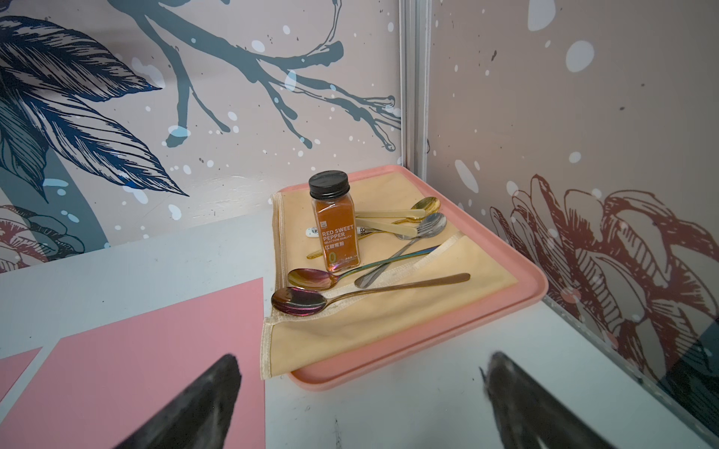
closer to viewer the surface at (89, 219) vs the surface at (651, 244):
the surface at (651, 244)
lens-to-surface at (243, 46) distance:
400 mm
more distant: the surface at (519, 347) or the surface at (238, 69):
the surface at (238, 69)
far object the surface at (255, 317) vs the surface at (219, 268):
the surface at (219, 268)
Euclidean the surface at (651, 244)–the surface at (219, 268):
453 mm
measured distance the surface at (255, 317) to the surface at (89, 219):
384 mm
